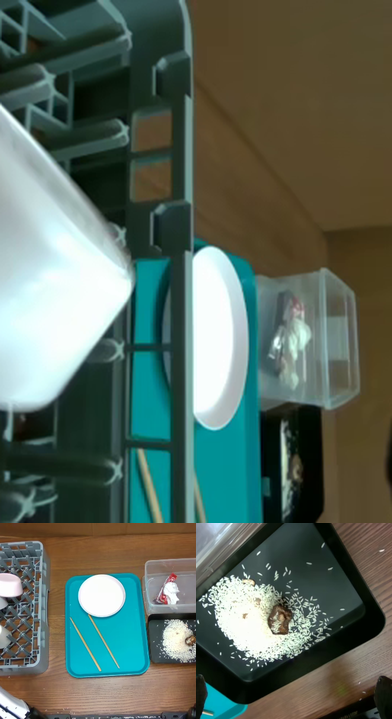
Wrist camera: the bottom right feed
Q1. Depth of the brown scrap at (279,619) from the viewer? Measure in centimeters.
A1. 23.9cm

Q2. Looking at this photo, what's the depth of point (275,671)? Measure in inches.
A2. 12.1in

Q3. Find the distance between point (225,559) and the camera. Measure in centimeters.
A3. 21.7cm

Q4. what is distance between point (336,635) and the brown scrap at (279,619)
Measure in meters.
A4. 0.095m

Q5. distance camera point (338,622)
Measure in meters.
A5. 0.267m

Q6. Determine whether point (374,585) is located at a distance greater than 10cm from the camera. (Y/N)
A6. Y

